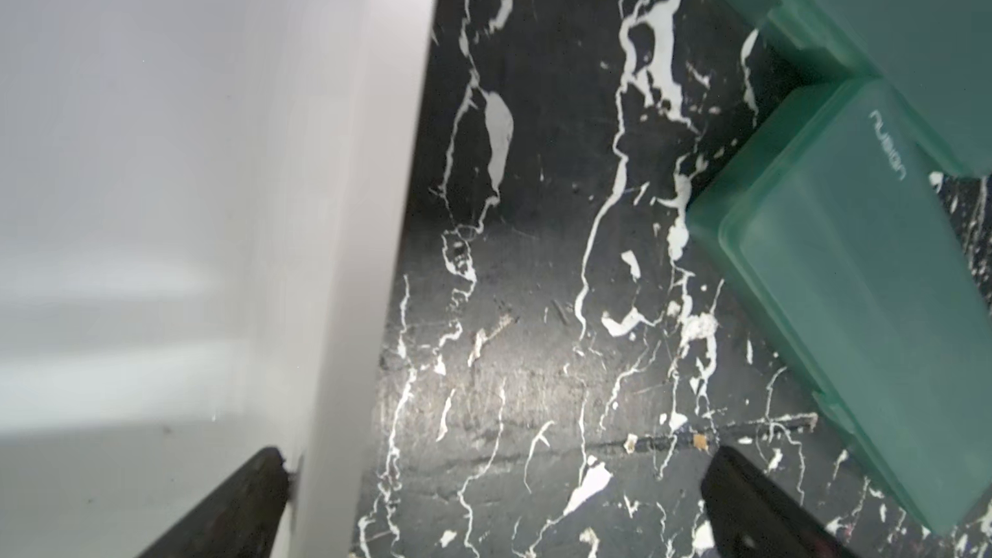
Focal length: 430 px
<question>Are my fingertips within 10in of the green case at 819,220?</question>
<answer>Yes</answer>
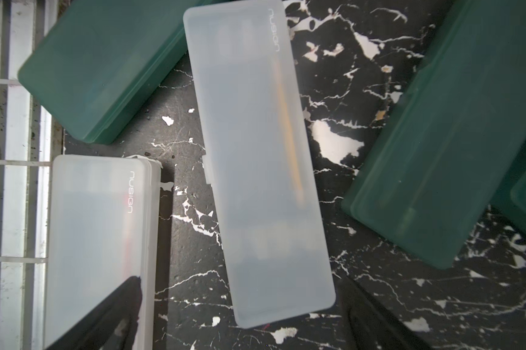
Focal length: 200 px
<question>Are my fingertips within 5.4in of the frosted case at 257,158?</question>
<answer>Yes</answer>
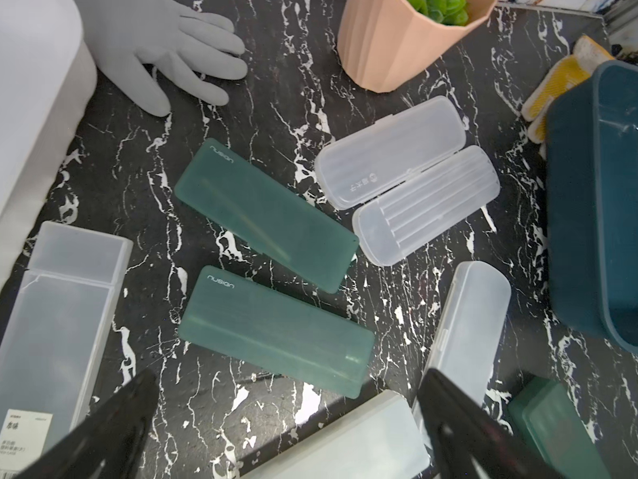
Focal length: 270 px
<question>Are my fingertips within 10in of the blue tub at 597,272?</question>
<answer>No</answer>
